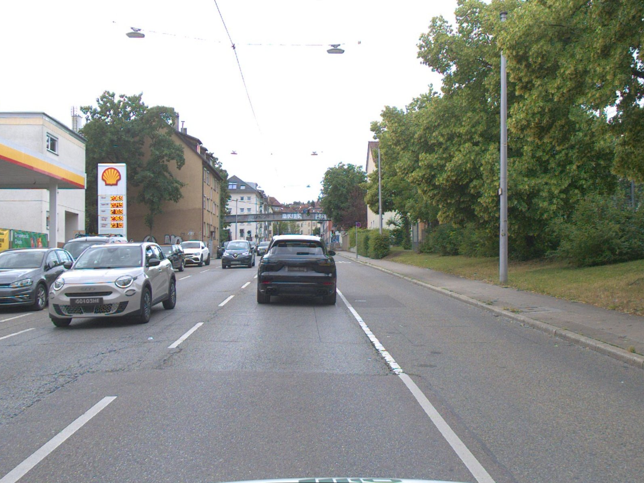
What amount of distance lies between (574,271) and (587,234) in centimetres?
148

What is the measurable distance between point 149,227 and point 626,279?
55.0 metres

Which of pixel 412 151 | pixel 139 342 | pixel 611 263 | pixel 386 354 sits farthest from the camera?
pixel 412 151

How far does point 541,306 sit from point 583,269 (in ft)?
22.4

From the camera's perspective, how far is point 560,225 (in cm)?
2260

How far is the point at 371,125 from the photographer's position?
203 feet

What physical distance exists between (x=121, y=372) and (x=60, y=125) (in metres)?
45.7

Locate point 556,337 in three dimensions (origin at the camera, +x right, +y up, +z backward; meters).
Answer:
(3.88, -1.51, -10.81)

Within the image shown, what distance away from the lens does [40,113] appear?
148 ft

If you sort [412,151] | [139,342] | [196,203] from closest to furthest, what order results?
[139,342], [412,151], [196,203]

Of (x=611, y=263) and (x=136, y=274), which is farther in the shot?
(x=611, y=263)

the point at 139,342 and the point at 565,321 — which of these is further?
the point at 565,321

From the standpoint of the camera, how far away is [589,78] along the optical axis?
46.3 feet

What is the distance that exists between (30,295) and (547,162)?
19.4 metres

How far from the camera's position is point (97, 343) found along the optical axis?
1023 centimetres

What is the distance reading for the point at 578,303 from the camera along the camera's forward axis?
47.7ft

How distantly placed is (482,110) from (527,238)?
5.43 meters

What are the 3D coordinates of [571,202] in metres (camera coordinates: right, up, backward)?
(8.91, 1.33, -23.32)

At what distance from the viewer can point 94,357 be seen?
8.72 m

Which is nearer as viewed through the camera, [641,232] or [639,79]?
[639,79]

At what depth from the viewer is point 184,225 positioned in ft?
227

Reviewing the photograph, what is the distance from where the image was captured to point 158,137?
63772 millimetres

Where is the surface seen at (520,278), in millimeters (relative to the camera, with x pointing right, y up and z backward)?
(6320, -1119, -20774)
